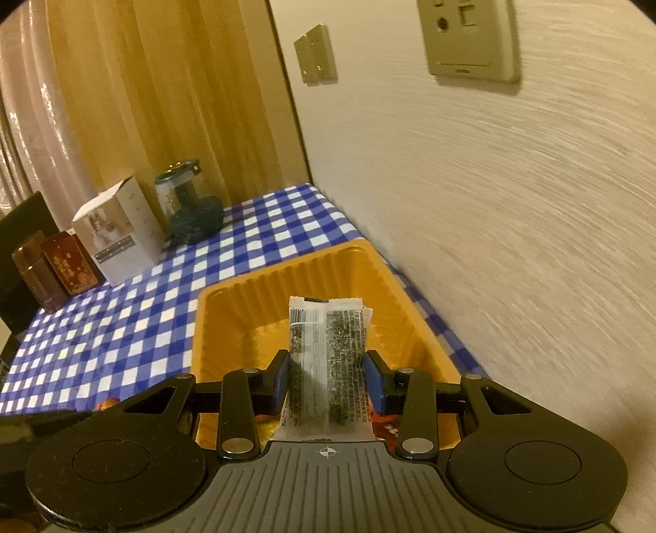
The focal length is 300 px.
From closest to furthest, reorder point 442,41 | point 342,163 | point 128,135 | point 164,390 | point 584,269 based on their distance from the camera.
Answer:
point 164,390
point 584,269
point 442,41
point 342,163
point 128,135

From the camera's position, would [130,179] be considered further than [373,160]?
Yes

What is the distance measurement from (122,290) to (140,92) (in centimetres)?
44.2

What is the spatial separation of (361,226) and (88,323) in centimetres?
57.8

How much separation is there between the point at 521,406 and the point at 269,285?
0.322 m

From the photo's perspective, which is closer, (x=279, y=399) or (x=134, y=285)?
(x=279, y=399)

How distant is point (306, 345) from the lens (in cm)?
14.1

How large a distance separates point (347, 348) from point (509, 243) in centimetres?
14.1

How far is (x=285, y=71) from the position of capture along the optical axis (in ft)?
1.872

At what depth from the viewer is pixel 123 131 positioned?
51.8 centimetres

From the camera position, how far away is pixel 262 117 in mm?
619

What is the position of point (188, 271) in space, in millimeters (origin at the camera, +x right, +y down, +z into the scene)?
(-259, -23, 540)

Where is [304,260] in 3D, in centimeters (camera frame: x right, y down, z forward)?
(-2.5, -2.8, 36.2)

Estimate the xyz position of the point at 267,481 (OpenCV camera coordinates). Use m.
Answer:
(-0.011, 0.036, 0.047)

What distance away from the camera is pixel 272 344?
35.7 cm

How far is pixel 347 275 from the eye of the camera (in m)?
0.374

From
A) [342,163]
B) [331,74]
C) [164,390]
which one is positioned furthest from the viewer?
[342,163]

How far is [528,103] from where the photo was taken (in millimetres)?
121

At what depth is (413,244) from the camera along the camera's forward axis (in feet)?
1.131

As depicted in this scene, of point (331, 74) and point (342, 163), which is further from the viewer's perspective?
point (342, 163)

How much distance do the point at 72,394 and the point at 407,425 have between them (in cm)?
53.5

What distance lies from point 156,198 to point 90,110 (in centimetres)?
29.1

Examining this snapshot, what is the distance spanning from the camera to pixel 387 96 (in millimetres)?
262
